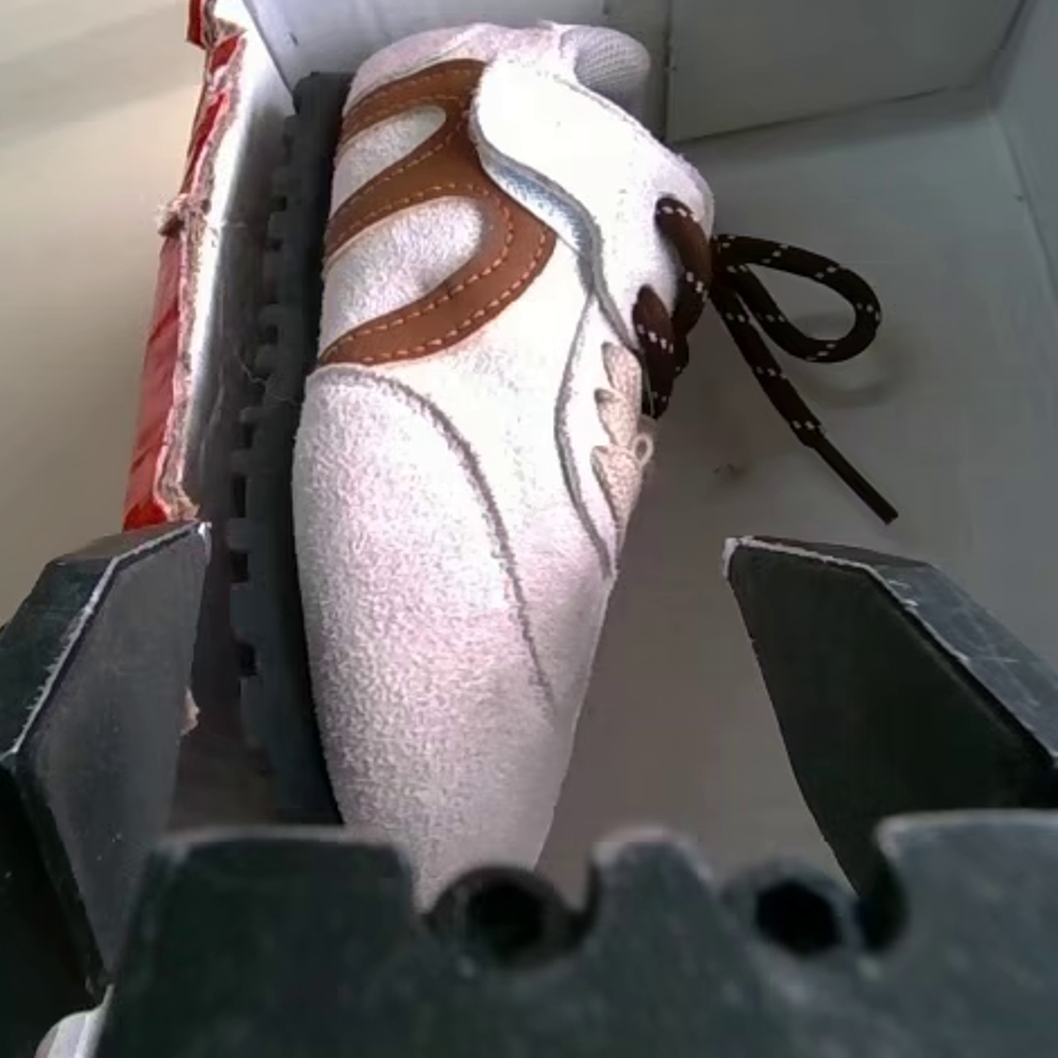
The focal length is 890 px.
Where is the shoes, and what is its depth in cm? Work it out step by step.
Position in the image: (478, 428)
Edge pixels: (297, 431), (643, 479)
Apparent size = sqrt((643 - 297)^2 + (479 - 431)^2) = 349 px
Real size ≈ 4.9 cm
Distance = focal length * real size / apparent size = 890 * 4.9 / 349 = 12.5 cm
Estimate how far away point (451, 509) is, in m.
0.109
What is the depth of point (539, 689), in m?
0.106
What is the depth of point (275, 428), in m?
0.124
